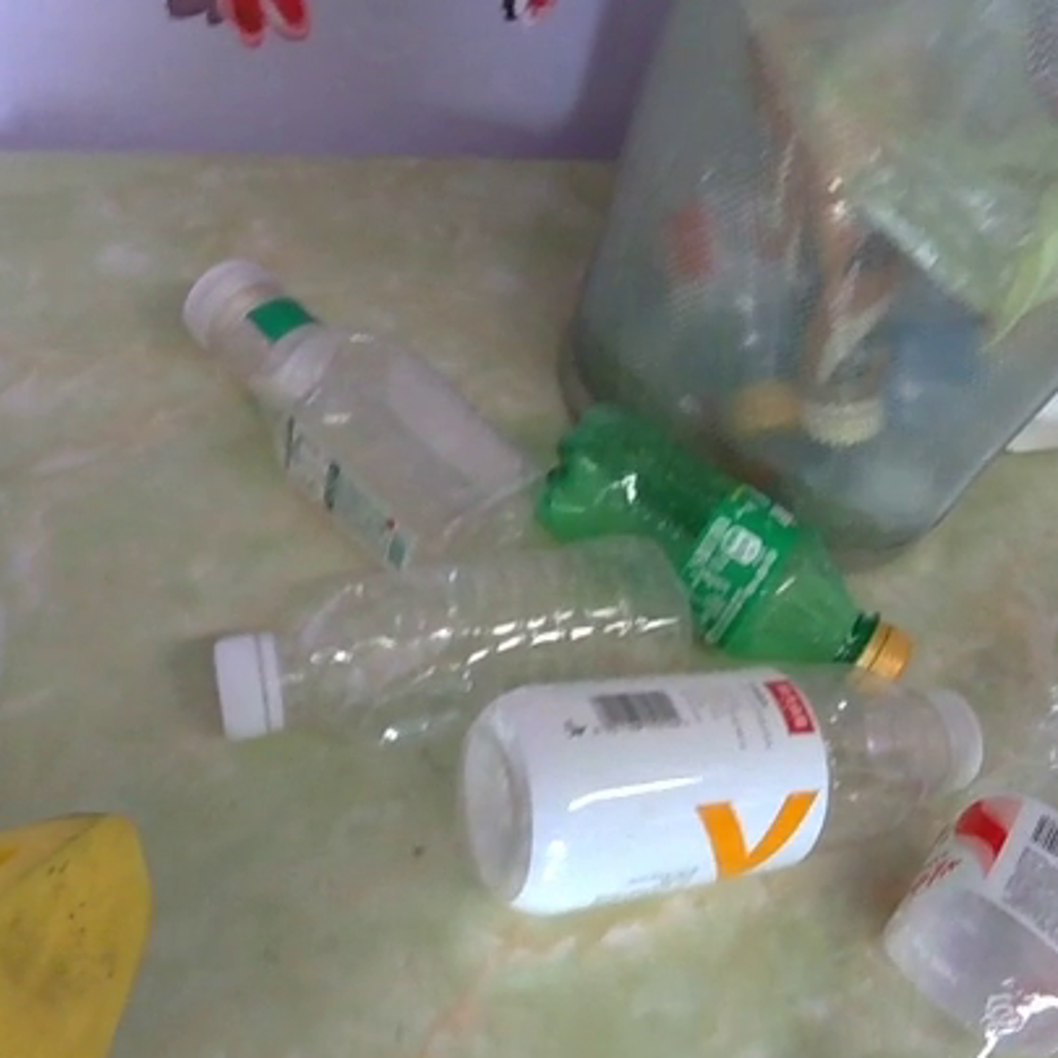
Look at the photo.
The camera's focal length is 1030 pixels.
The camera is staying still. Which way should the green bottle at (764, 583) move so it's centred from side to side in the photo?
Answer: left
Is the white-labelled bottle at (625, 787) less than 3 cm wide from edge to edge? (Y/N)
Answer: N
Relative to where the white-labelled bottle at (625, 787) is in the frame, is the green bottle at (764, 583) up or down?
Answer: up
